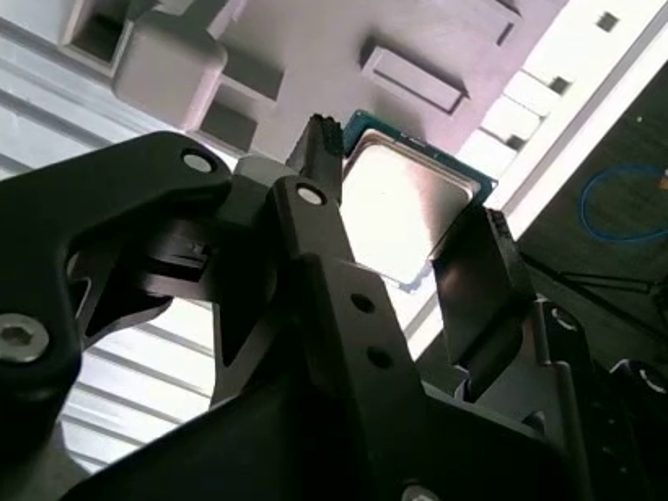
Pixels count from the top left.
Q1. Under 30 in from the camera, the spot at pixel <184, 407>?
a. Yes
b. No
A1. a.

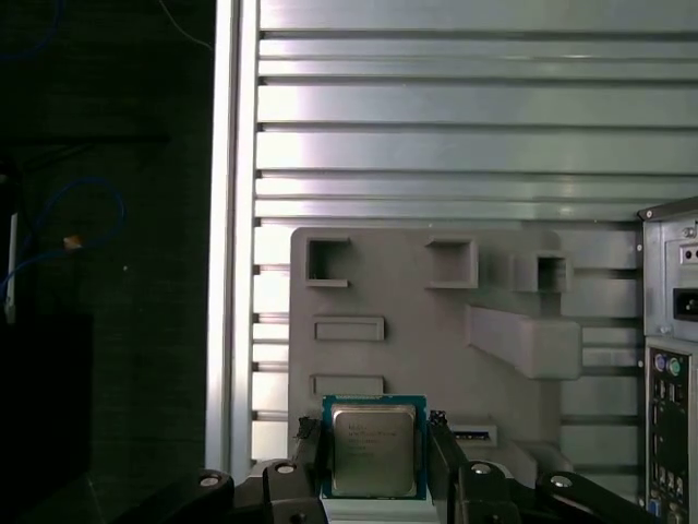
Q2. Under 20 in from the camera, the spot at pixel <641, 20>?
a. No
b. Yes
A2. b.

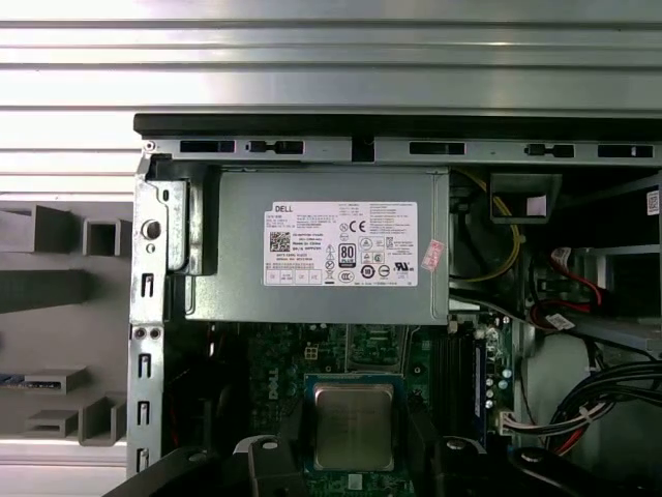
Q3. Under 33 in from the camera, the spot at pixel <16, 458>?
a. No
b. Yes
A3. b.

